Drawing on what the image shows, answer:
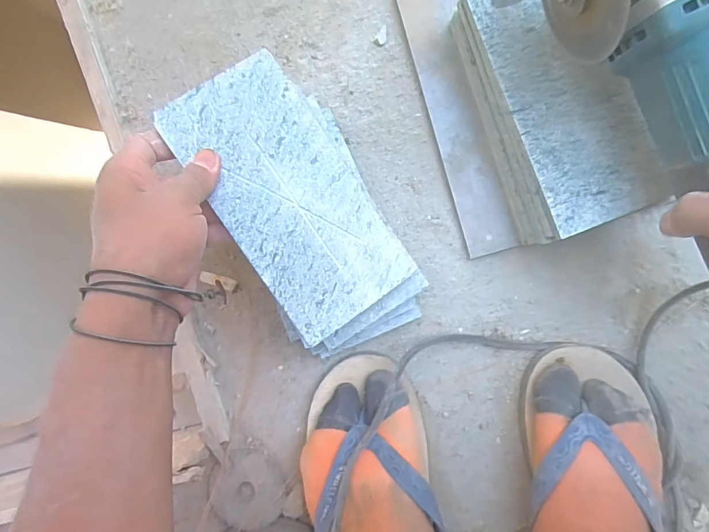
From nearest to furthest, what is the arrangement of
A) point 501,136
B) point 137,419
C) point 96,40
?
point 137,419, point 501,136, point 96,40

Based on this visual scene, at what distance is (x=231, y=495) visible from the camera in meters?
0.423

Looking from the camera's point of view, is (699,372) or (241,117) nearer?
(241,117)

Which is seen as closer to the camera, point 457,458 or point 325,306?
point 325,306

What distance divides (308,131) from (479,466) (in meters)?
0.336

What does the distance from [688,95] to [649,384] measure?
0.832 feet

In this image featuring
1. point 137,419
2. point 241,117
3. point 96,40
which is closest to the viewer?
point 137,419

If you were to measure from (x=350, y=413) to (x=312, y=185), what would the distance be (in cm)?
20.0

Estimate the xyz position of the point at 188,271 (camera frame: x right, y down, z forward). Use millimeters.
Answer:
(-97, 3, 258)

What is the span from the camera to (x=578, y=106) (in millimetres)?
316

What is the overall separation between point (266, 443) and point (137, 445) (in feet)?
0.723

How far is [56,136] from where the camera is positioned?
1.501 metres

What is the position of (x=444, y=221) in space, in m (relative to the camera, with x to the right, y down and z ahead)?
(0.081, -0.040, 0.399)

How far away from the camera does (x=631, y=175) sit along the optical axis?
31.5 cm

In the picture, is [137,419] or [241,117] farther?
[241,117]

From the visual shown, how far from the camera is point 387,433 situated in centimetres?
37.0

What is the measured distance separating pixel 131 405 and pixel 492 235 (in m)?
0.302

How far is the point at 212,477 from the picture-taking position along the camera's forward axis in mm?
420

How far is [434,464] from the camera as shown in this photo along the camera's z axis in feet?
1.347

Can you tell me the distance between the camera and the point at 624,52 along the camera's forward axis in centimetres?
26.2

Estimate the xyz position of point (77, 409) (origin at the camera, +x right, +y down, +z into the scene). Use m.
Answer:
(-0.130, 0.067, 0.208)

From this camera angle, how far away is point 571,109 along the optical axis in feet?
1.038

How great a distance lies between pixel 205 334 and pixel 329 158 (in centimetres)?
21.1
